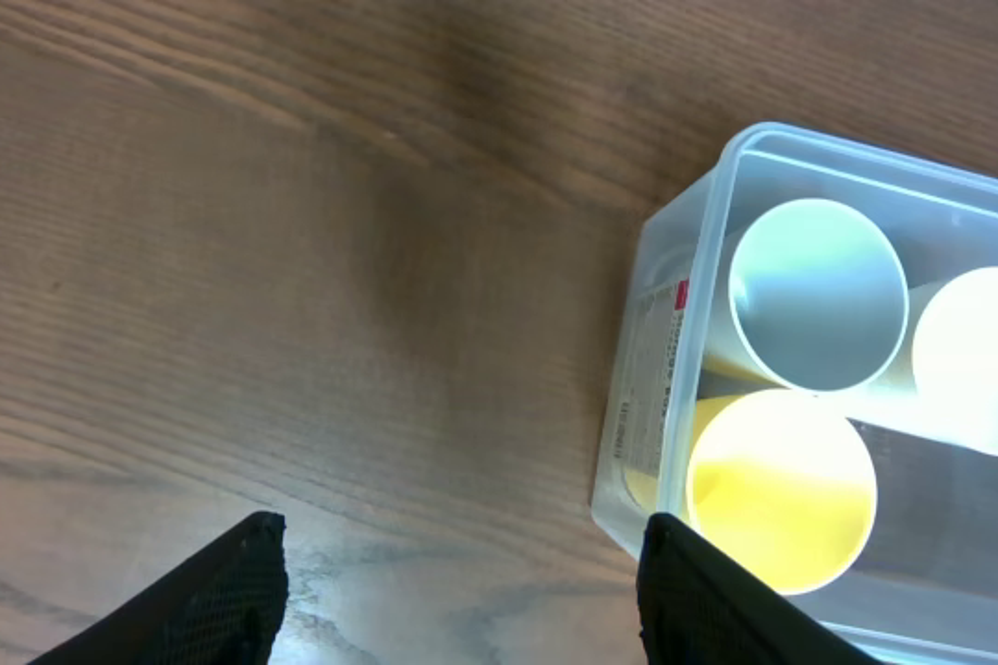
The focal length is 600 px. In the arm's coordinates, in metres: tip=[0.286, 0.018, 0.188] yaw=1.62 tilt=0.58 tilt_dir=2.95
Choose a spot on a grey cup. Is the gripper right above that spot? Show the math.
Grey cup: at (815, 294)
Where the gripper would land: (387, 444)
Offset right in the image ≈ 0.179 m
Offset up in the image ≈ 0.067 m
Image right, in the arm's axes = (cos(yaw), sin(yaw)) = (cos(1.62), sin(1.62)) = (-0.049, 0.999)
Image up, in the arm's axes = (-sin(yaw), cos(yaw)) = (-0.999, -0.049)
Move = offset right * image right + offset up * image up = 0.179 * (-0.049, 0.999) + 0.067 * (-0.999, -0.049) = (-0.076, 0.176) m
Target = tip + move = (0.286, 0.018) + (-0.076, 0.176) = (0.210, 0.194) m
Length of the move = sqrt((-0.076)^2 + 0.176^2) = 0.192 m
Lined up (within 0.02 m)? 0.192 >= 0.02, so no
